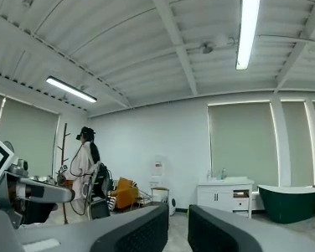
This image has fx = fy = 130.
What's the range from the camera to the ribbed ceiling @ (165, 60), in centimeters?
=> That's 216.7 cm.
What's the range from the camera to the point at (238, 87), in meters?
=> The camera is 2.406 m from the point at (238, 87).
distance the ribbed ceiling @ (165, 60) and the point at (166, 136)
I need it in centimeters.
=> roughly 168.9 cm
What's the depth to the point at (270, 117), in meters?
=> It's about 2.223 m away.
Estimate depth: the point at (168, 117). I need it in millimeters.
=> 3240 mm, roughly.
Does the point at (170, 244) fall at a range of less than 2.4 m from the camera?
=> Yep
